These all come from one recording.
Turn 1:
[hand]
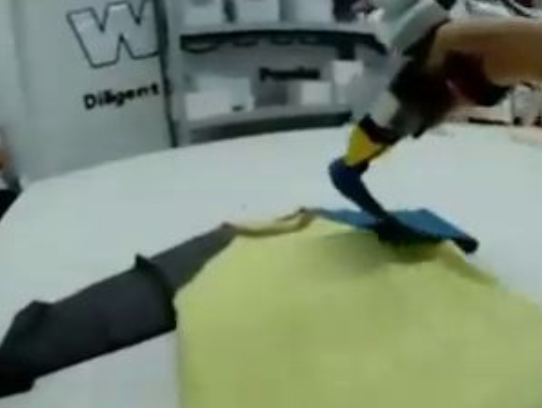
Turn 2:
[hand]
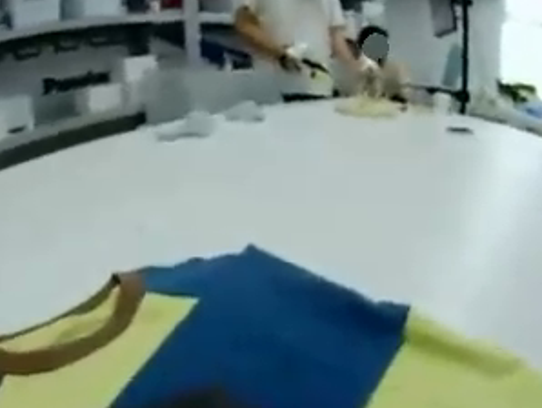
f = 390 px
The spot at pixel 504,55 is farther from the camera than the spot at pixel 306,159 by 143.2 inches.
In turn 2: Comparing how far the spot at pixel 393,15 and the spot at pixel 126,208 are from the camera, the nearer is the spot at pixel 126,208.
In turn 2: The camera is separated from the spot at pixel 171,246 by 13.7 inches.
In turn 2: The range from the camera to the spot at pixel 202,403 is 6.7 inches.
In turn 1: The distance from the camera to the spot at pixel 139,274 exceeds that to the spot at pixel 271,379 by 6.3 inches.
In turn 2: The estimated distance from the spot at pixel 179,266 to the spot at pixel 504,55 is 219.2 inches.
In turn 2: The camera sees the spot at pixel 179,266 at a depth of 11.9 inches.
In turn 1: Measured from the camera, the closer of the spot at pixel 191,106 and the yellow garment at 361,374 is the yellow garment at 361,374.
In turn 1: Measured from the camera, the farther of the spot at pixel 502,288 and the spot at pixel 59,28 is the spot at pixel 59,28.
